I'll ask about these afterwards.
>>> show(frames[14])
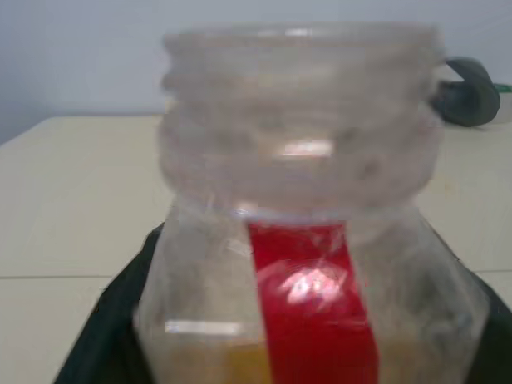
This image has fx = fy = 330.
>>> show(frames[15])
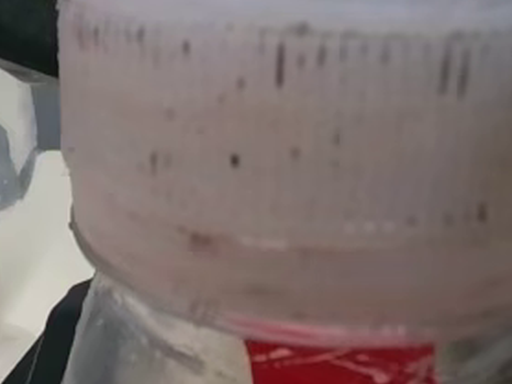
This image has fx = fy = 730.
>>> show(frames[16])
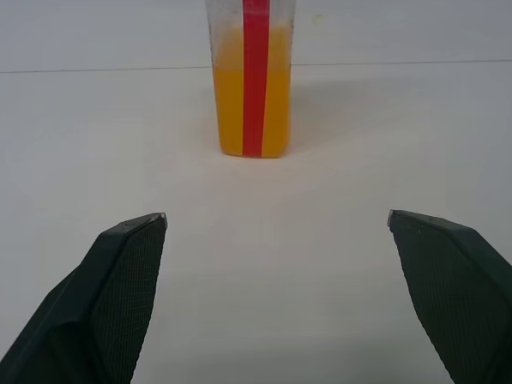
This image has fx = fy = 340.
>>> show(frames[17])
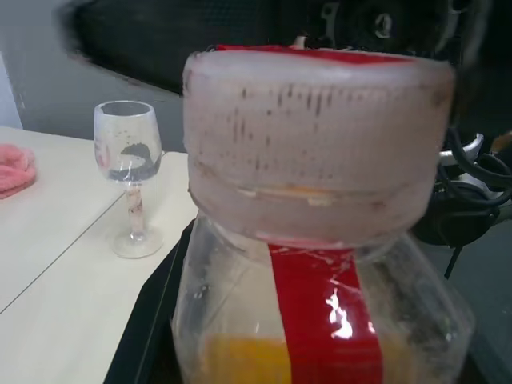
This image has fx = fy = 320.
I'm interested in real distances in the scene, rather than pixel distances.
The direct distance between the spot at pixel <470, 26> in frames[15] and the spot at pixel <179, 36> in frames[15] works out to 1 inch.
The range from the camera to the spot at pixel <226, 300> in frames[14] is 3 inches.
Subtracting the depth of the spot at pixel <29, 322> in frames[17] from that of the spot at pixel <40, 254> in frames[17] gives 3 inches.
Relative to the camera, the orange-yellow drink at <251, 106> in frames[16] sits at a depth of 7 inches.
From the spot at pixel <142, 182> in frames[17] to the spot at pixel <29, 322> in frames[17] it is 7 inches.
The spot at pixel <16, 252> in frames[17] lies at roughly 14 inches from the camera.
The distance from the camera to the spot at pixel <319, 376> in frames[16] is 4 inches.
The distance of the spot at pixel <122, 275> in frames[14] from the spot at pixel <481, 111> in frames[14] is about 20 inches.
